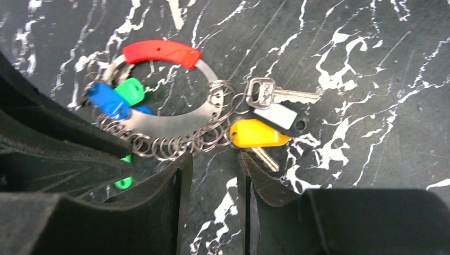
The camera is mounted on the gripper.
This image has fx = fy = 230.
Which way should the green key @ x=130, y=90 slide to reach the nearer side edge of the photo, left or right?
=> left
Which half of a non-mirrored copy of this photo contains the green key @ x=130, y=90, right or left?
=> left
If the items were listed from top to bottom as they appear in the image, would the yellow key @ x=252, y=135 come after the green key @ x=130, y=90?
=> yes
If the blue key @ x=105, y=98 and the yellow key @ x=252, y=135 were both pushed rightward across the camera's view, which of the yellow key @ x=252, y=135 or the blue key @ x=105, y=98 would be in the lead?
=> the yellow key
